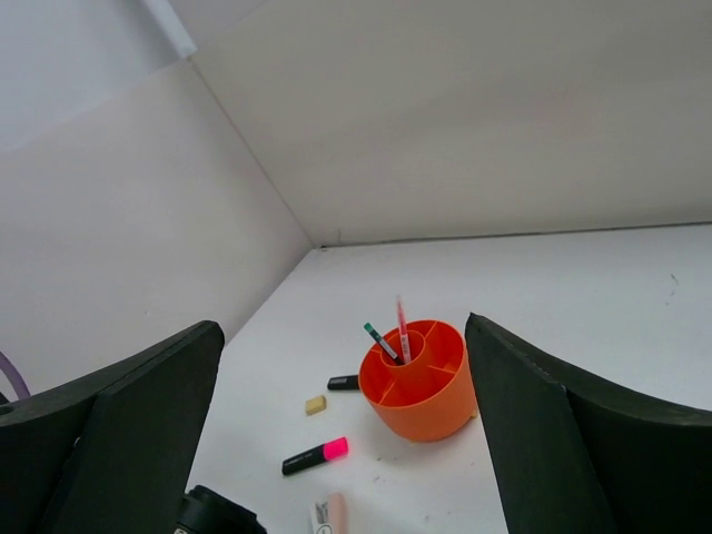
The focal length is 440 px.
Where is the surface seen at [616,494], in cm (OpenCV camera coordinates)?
(3.8, 3.3, 6.4)

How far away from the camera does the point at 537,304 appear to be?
0.680 m

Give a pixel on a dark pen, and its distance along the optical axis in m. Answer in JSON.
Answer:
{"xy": [382, 342], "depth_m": 0.574}

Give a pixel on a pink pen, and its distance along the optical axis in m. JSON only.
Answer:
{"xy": [402, 330], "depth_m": 0.576}

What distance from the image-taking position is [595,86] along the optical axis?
2.060 ft

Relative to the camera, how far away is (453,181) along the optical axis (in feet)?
2.839

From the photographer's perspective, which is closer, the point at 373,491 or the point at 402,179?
the point at 373,491

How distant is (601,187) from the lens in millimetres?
720

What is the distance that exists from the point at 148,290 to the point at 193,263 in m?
0.117

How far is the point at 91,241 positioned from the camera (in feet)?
2.773

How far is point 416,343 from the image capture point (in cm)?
57.1

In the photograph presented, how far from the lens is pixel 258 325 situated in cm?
101.9

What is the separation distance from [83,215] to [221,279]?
12.59 inches

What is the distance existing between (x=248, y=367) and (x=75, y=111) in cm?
59.9

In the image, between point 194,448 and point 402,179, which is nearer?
point 194,448

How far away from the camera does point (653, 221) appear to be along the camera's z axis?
0.712 metres

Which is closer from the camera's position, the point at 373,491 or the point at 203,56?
the point at 373,491

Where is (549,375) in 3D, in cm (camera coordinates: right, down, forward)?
(4.0, 2.2, 9.1)

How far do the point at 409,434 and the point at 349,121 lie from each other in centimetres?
62.3
